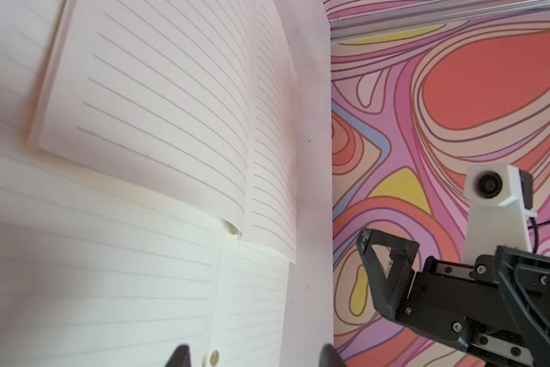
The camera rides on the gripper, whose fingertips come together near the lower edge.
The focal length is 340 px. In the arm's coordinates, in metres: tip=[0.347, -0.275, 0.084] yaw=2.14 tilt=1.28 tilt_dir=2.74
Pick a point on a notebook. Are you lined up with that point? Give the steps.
Notebook: pixel (27, 281)
Spot straight below the gripper: (86, 336)
Gap right in the image ≈ -0.022 m
Gap up in the image ≈ 0.021 m
Image right, in the arm's axes = (cos(yaw), sin(yaw)) = (cos(2.14), sin(2.14)) = (-0.539, 0.842)
Image up, in the arm's axes = (-sin(yaw), cos(yaw)) = (-0.842, -0.539)
Move = gap right · image right + gap up · image up = -0.022 · (-0.539, 0.842) + 0.021 · (-0.842, -0.539) = (-0.006, -0.030) m
Target = tip + move = (0.347, -0.275) + (-0.006, -0.030) = (0.341, -0.305) m
Distance to move = √((-0.006)² + (-0.030)²) = 0.031 m
Lined up (within 0.02 m)? 0.031 ≥ 0.02, so no
